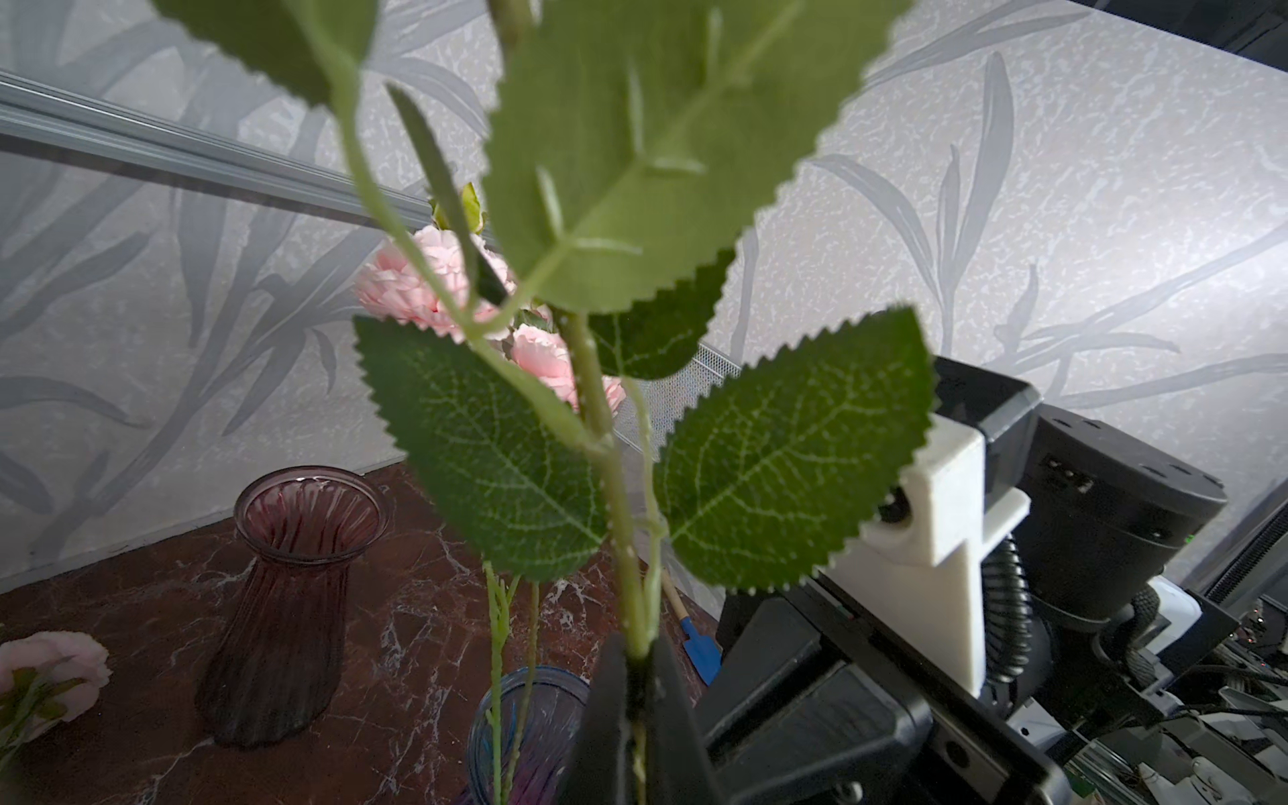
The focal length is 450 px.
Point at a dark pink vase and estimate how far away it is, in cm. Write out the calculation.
Location: (310, 515)
Endpoints: (265, 744), (322, 467)
Size in pixels = sqrt((322 - 265)**2 + (744 - 467)**2) = 283 px
True size ~ 22.4 cm
Distance from the camera = focal length * true size / size in pixels = 450 * 22.4 / 283 = 35.6 cm
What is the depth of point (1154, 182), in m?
0.543
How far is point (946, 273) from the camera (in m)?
0.640
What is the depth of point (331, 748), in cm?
40.8
